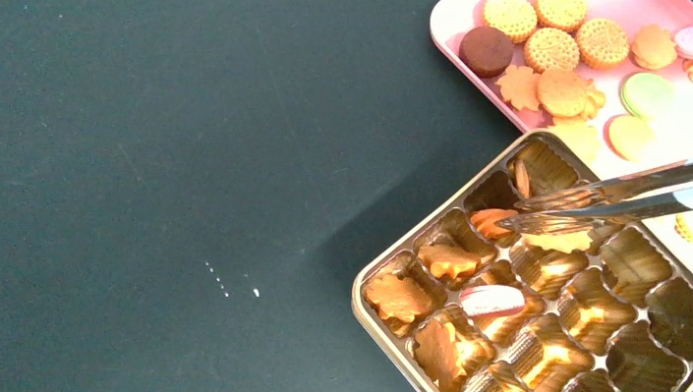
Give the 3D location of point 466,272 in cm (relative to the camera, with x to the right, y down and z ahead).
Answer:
(7.8, 5.0, 27.1)

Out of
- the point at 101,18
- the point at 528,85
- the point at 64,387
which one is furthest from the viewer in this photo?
the point at 101,18

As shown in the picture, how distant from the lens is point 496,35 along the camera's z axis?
350 mm

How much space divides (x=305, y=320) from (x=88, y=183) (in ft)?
0.624

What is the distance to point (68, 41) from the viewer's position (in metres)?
0.363

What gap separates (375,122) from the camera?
0.345 meters

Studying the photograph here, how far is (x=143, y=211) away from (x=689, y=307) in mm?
387

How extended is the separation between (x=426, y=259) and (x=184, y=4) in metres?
0.296

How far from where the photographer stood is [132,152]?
0.335 meters

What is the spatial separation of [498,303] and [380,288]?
75 mm

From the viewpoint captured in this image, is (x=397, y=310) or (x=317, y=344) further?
(x=317, y=344)

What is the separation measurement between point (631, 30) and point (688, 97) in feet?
0.256

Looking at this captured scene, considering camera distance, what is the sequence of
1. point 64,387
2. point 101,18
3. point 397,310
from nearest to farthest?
point 397,310 → point 64,387 → point 101,18

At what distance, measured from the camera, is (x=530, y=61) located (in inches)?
13.92

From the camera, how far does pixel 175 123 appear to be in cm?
34.3

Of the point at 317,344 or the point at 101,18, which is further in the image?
the point at 101,18

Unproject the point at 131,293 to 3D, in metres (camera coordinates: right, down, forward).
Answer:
(-0.149, 0.068, 0.304)

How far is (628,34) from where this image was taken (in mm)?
372

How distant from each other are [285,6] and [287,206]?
18.0 centimetres

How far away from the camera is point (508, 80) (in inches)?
13.42

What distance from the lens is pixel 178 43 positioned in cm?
36.4

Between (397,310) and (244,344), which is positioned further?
(244,344)

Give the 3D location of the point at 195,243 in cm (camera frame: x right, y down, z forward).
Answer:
(-10.9, 3.4, 31.5)
